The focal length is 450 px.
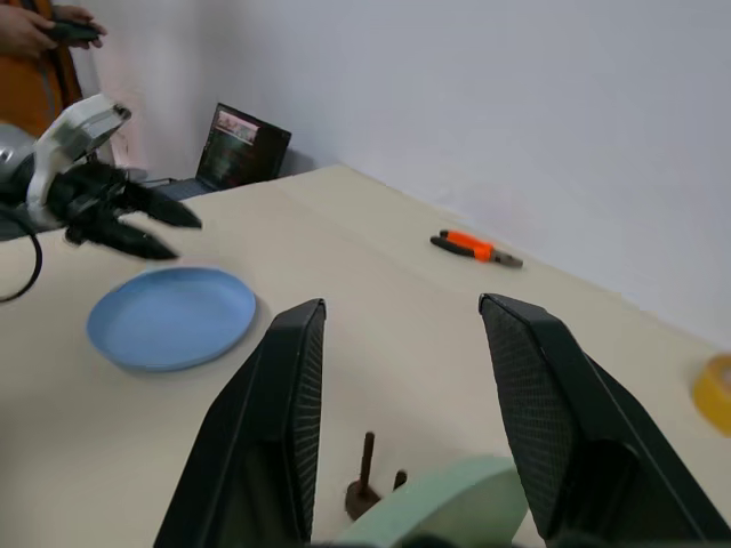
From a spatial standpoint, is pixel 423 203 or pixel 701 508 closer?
pixel 701 508

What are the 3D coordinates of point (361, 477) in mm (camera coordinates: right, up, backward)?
(0, -162, -363)

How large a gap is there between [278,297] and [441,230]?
320mm

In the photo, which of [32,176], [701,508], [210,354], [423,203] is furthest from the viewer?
[423,203]

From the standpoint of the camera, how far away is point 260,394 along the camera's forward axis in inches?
2.61

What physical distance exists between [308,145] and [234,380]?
98.6cm

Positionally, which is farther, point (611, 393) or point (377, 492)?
point (377, 492)

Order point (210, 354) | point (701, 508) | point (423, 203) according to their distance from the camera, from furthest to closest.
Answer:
point (423, 203) > point (210, 354) > point (701, 508)

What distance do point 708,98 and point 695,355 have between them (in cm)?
30.4

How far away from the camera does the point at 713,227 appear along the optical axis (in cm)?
52.7

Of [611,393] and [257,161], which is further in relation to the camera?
[257,161]

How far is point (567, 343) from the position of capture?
2.91 inches

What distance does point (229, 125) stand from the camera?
107.8cm

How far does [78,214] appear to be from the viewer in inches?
14.51

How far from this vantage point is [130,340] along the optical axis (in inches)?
18.95

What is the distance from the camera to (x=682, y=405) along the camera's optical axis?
19.17 inches

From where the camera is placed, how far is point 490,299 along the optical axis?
0.341 feet

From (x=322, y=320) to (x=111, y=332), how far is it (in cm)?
47.0

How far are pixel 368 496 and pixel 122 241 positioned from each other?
0.969 feet

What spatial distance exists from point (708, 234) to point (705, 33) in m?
0.221

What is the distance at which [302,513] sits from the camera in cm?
6.8

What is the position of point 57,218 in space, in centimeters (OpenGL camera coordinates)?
(-25.3, 4.8, -37.3)

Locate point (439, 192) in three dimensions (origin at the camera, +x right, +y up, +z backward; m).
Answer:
(0.138, 0.147, -0.800)
